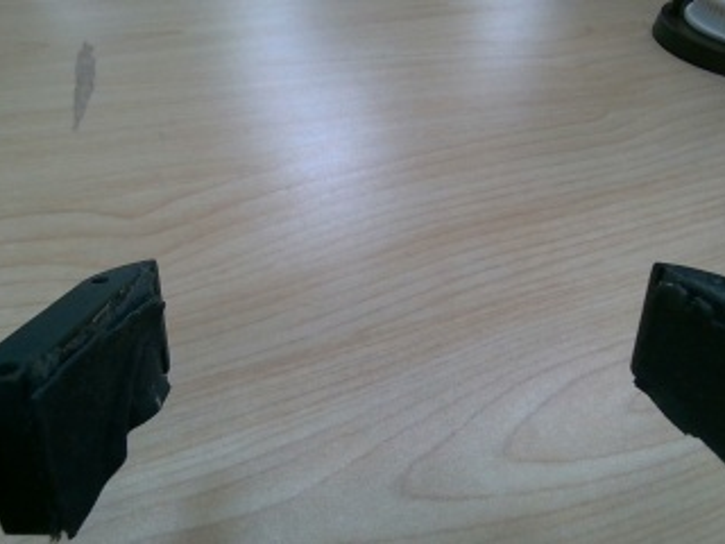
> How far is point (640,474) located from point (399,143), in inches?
5.9 in
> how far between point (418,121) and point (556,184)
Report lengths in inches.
2.7 in
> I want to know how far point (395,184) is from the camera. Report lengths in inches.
7.7 in
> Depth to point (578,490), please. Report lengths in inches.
4.6 in
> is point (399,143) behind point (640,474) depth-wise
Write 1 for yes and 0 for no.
1
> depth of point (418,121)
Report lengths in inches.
9.0 in
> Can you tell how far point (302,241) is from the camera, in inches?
6.7 in
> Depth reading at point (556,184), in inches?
7.9 in
